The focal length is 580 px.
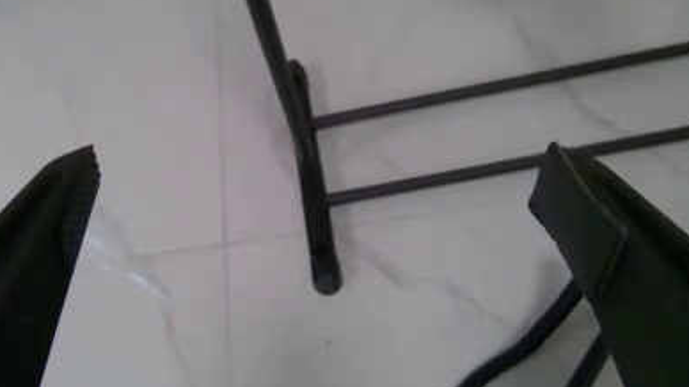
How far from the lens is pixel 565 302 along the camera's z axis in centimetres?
76.4

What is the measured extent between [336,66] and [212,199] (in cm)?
31.2

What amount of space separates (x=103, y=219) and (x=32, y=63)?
0.406m

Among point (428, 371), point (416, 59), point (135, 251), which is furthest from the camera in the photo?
point (416, 59)

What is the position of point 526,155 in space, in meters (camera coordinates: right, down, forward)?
(0.256, -0.055, 0.869)

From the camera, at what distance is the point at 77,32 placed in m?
1.071

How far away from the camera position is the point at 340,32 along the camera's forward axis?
101.8 centimetres

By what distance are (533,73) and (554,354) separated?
0.428 meters

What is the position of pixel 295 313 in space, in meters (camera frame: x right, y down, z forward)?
(-0.068, 0.162, 0.786)

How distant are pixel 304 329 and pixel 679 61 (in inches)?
26.93

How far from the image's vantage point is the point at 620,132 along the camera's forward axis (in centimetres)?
87.8

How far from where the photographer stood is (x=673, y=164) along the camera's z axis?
845 mm

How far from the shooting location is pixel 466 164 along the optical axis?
874 mm

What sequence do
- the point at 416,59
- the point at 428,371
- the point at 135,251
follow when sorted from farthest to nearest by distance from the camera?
the point at 416,59, the point at 135,251, the point at 428,371

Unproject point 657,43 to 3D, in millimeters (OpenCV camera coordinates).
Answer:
(474, -231, 945)

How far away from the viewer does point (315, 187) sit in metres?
0.844

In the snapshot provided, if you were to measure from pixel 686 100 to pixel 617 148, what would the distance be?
0.136 meters

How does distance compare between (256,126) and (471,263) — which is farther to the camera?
(256,126)

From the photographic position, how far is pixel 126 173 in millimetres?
912

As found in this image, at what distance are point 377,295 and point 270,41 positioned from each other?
36.6cm

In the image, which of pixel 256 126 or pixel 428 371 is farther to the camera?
pixel 256 126

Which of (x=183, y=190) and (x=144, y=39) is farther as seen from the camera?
(x=144, y=39)

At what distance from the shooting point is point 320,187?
0.847 meters
